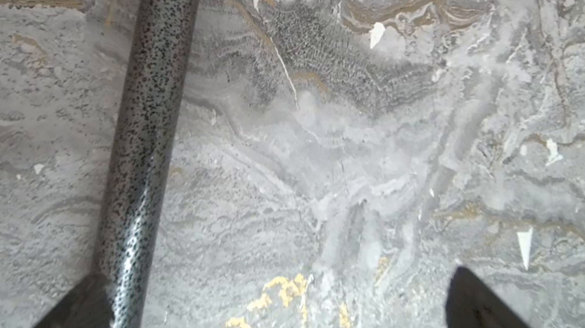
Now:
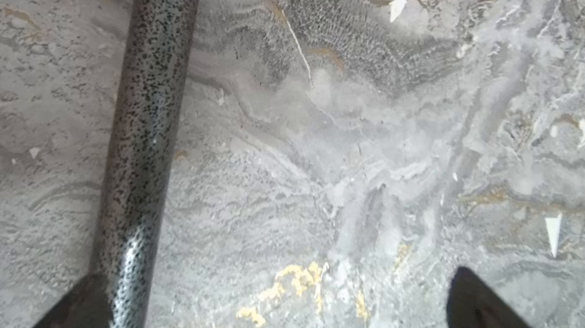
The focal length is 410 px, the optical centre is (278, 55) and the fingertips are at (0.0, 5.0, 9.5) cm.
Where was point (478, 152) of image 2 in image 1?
[452, 169]
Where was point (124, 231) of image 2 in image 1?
[122, 241]
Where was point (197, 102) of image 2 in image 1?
[191, 122]
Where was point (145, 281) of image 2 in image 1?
[140, 289]
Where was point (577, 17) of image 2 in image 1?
[542, 44]
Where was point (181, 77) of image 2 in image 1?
[177, 98]
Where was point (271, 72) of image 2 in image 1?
[260, 94]
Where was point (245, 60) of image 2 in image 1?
[236, 83]
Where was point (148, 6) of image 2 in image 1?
[148, 34]
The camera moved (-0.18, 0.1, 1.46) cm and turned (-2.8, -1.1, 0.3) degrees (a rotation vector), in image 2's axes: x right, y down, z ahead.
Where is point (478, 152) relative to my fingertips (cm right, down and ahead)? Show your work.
In image 1: (452, 169)
Lens distortion: small
With the camera's turn undone = (452, 169) rotated by (2.8, 1.1, -0.3) degrees = (460, 148)
Disparity in x = 460 - 478 = -18 px
Pixels from centre = 460 - 278 = 182 px
Depth = (focal length * move right - pixels from centre * move ahead) / disparity = (410 * (-0.18) - 182 * 1.46) / (-18) = (-73.8 - 265.72) / (-18) = -339.52 / (-18) = 18.9 cm
Right of the camera ≈ 9.2 cm
Down from the camera ≈ 4.2 cm
From the fingertips = (right, down, depth) - fingertips = (9.2, 4.2, 18.9) - (0.0, 5.0, 9.5) = (9.2, -0.8, 9.4) cm
Between the fingers? no
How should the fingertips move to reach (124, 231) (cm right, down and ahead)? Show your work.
In image 1: (122, 241)
Lens distortion: small
With the camera's turn undone = (122, 241) rotated by (2.8, 1.1, -0.3) degrees = (135, 217)
Disparity in y = 217 - 231 = -14 px
Pixels from centre = 217 - 55 = 162 px
Depth = (focal length * move down - pixels from centre * move ahead) / disparity = (410 * 0.1 - 162 * 1.46) / (-14) = (41 - 236.52) / (-14) = -195.52 / (-14) = 14.0 cm
Right of the camera ≈ -5.3 cm
Down from the camera ≈ 5.6 cm
From the fingertips = (right, down, depth) - fingertips = (-5.3, 5.6, 14.0) - (0.0, 5.0, 9.5) = (-5.3, 0.6, 4.5) cm
Between the fingers? no
